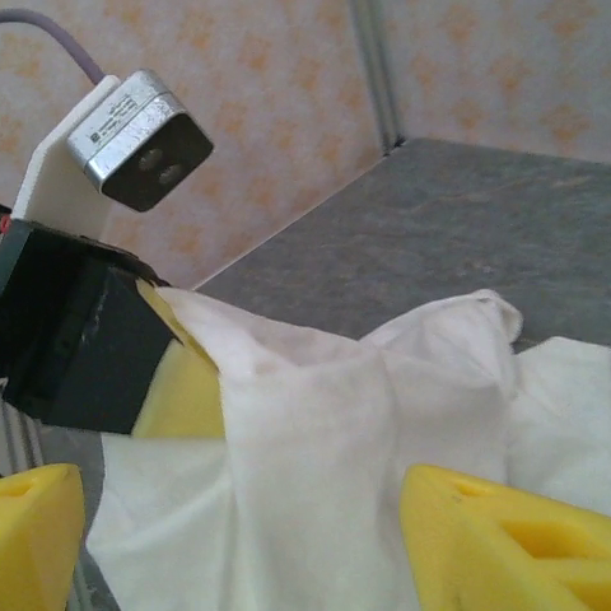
- gap fingertips the hanging shirt at x=339, y=433: 6.8 centimetres
